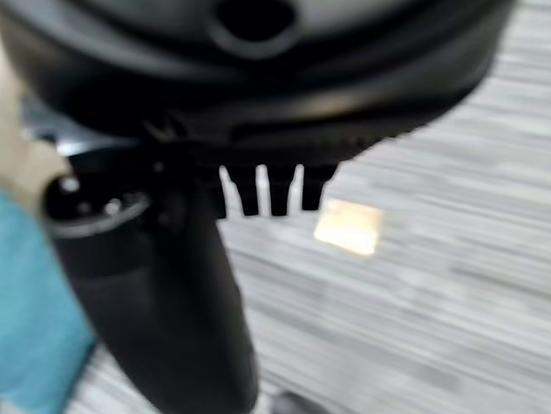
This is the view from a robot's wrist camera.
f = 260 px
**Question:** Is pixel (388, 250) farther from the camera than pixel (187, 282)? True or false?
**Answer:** true

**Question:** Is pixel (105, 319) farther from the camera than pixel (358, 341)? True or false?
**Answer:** false

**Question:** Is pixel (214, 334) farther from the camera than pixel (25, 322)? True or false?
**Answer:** false

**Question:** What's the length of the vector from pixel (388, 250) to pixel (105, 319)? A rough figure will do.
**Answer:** From pixel (388, 250) to pixel (105, 319) it is 66 centimetres.

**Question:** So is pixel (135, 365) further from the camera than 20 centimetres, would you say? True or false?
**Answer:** false

